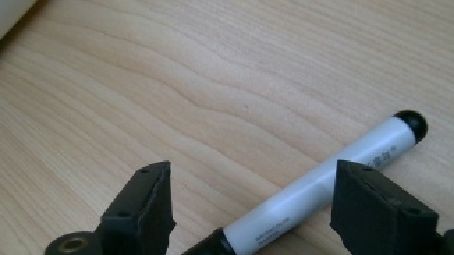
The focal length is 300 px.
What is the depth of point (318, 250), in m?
0.123
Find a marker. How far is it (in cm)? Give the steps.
Pixel: (219, 254)
Edge pixels: (267, 199), (288, 229)
Size in the image = √((288 − 267)² + (229 − 199)²) = 37 px
Real size ≈ 1.4 cm
Depth = focal length × real size ÷ size in the image = 300 × 1.4 ÷ 37 = 11.4 cm
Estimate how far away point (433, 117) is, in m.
0.128
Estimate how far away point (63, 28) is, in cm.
17.0
